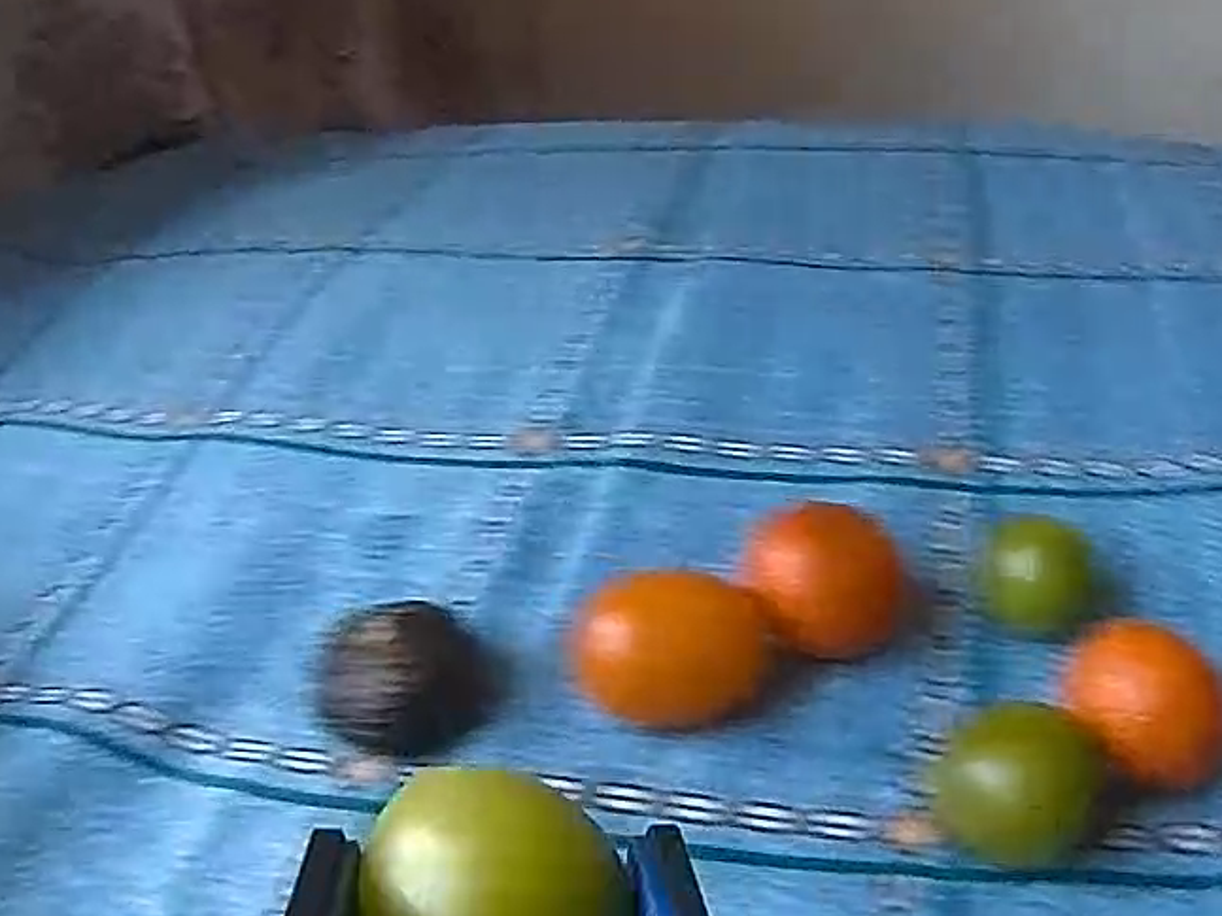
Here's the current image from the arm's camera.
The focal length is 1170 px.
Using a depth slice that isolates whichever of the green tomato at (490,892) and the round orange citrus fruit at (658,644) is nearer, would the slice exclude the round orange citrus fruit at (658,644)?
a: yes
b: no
a
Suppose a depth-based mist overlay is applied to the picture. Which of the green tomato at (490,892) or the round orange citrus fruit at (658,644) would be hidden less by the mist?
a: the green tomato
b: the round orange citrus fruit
a
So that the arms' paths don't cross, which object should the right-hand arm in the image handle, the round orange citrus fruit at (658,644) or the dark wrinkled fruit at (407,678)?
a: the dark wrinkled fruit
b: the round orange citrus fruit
b
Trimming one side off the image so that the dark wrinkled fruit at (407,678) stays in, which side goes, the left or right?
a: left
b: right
b
